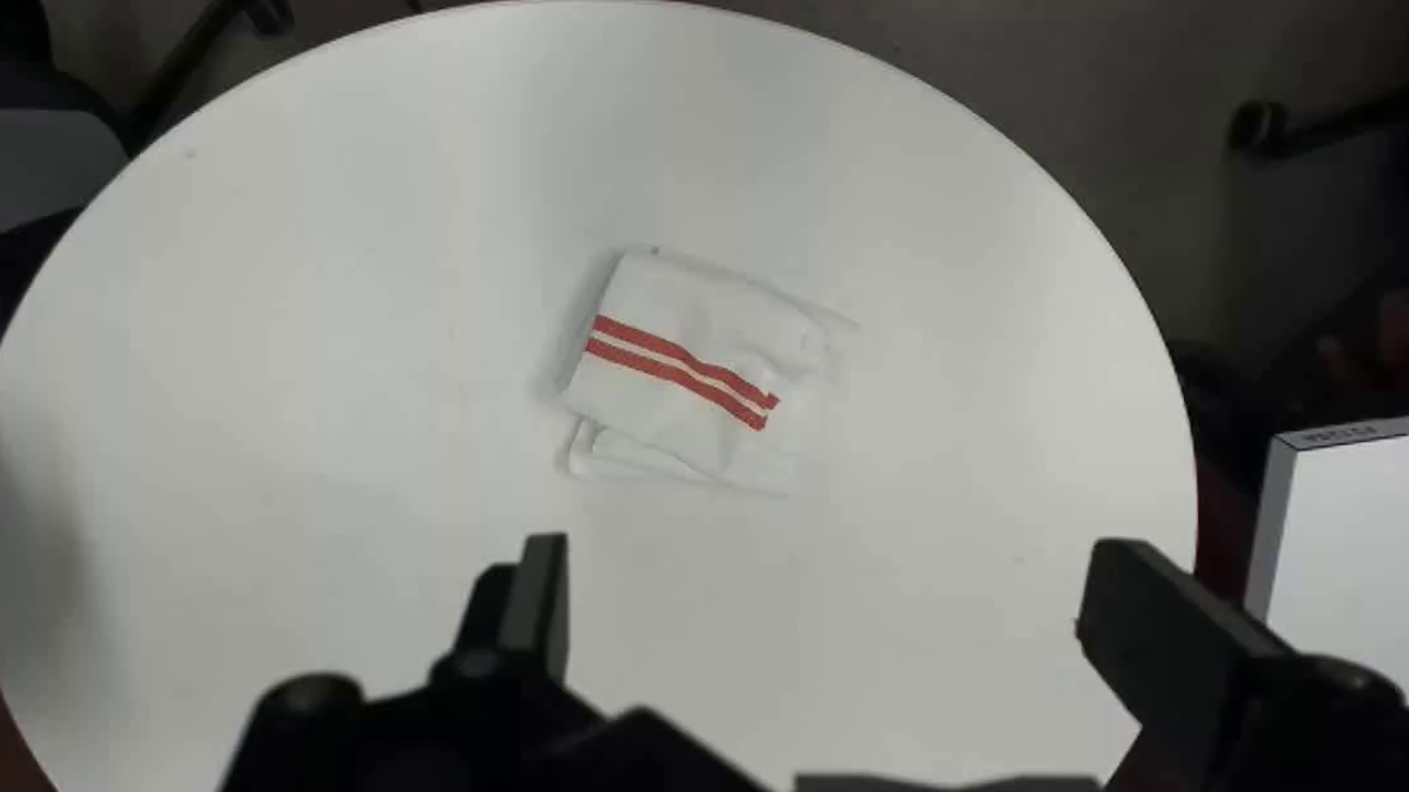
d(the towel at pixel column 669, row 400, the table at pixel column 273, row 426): 27.0 cm
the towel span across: 16.1 cm
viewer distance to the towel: 61.9 cm
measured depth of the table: 64.1 cm
